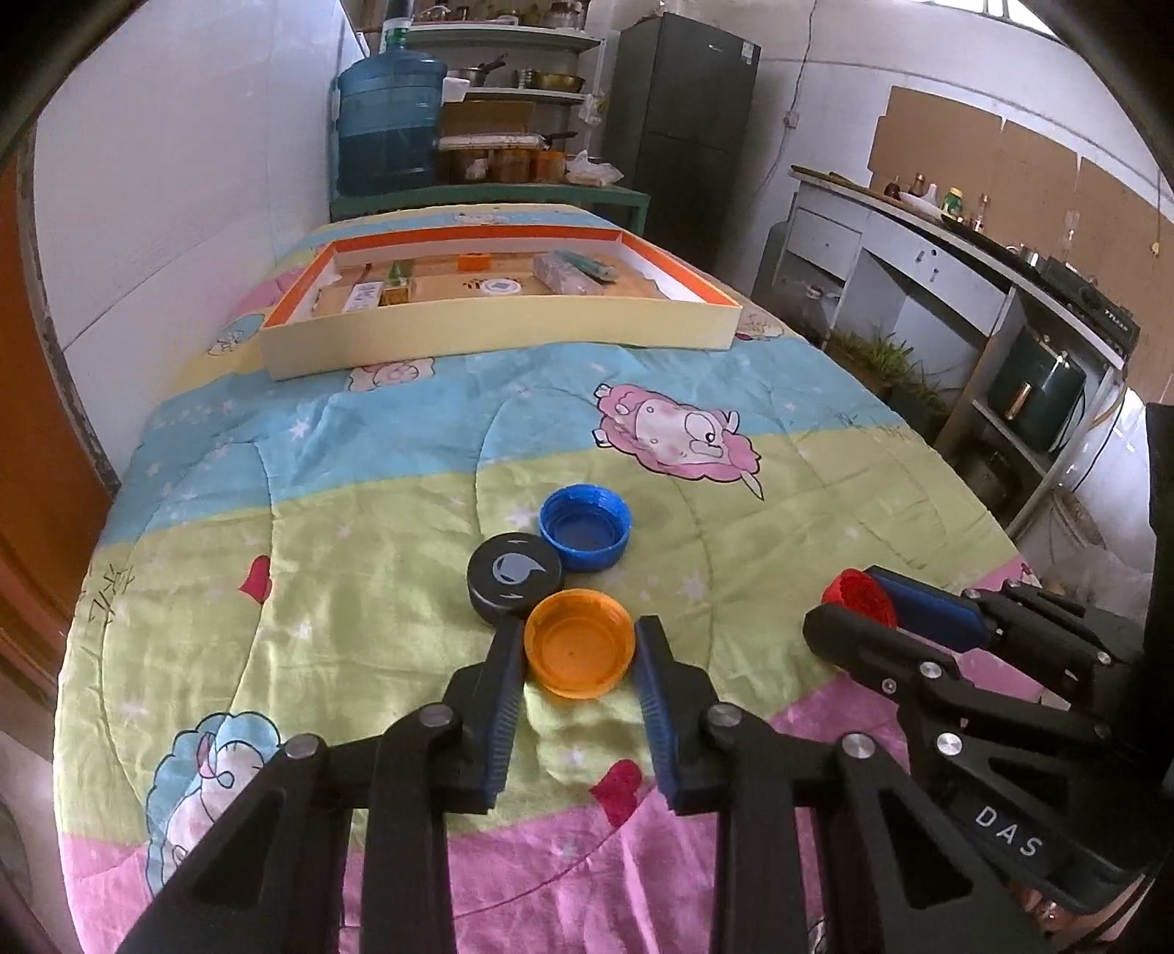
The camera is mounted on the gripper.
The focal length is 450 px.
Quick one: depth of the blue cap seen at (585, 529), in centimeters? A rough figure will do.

In this image, the depth of the blue cap seen at (585, 529) is roughly 16 cm.

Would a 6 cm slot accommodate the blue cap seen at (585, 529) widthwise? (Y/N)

Y.

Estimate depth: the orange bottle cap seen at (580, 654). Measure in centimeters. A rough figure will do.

The distance between the lens and the orange bottle cap seen at (580, 654) is 12 cm.

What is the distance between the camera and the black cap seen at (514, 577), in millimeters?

The black cap seen at (514, 577) lies at roughly 130 mm from the camera.

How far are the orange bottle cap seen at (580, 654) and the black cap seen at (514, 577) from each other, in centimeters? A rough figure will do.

The Euclidean distance from the orange bottle cap seen at (580, 654) to the black cap seen at (514, 577) measures 3 cm.

